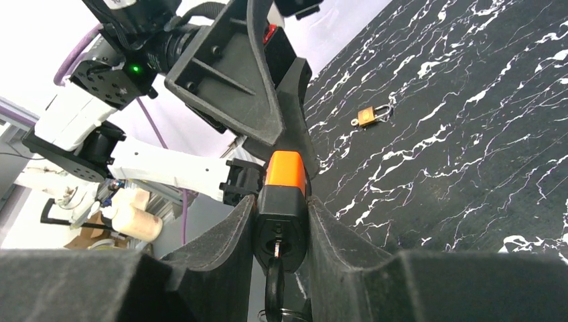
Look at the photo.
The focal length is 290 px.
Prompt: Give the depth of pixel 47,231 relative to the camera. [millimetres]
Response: 2256 mm

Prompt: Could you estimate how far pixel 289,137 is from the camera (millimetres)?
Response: 235 mm

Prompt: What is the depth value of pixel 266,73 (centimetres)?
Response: 17.9 cm

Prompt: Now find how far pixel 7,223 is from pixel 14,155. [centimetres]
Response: 188.5 cm

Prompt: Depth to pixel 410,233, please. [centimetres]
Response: 41.3 cm

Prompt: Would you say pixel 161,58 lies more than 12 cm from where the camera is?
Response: yes

